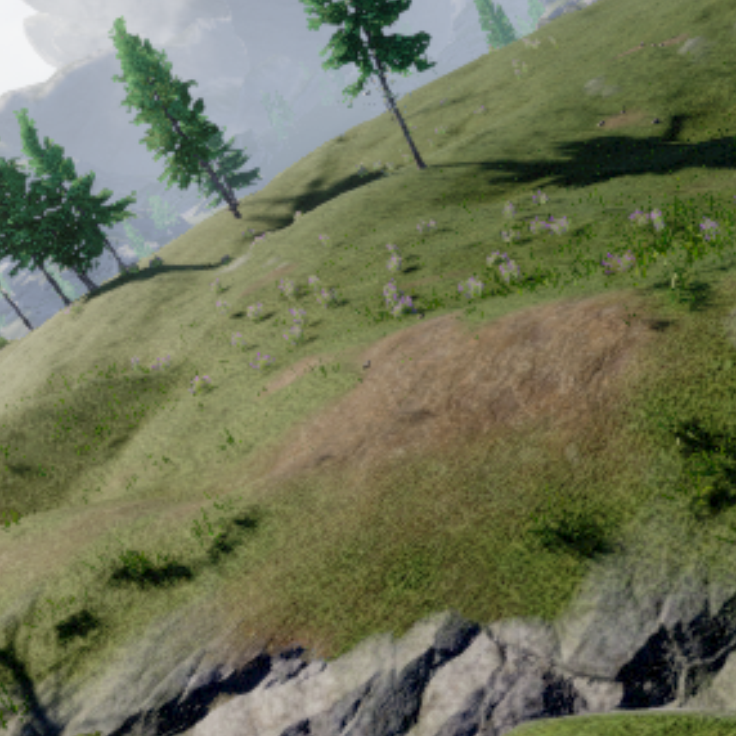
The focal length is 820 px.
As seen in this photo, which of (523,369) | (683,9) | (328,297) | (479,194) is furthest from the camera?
(683,9)

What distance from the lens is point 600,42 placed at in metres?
43.1

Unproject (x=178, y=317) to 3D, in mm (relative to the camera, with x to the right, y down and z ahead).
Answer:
(-7564, -2223, 33197)

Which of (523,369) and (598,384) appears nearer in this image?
(598,384)

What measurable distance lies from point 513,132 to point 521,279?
18.2 metres

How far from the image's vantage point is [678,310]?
542 inches

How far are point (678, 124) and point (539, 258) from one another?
13805mm

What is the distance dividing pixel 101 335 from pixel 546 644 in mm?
28285

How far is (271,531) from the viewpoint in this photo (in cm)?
1458

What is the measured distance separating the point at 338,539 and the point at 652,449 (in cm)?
509

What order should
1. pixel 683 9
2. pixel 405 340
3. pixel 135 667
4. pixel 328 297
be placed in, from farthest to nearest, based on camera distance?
pixel 683 9 → pixel 328 297 → pixel 405 340 → pixel 135 667

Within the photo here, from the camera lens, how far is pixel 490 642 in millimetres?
11406

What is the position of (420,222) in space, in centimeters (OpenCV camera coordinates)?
(201, -563, 3051)

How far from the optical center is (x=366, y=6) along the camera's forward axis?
3343 cm

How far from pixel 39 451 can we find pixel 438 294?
12309 mm

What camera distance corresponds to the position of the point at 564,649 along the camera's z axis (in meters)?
10.9

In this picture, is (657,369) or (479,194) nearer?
(657,369)

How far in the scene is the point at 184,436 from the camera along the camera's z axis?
21.9 metres

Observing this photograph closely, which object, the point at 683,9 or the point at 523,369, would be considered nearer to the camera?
the point at 523,369

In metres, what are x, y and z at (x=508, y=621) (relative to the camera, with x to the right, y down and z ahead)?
(1.88, 3.26, 11.53)

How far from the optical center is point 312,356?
21.7 metres

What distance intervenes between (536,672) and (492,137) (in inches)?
1221

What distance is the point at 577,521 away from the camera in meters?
12.2
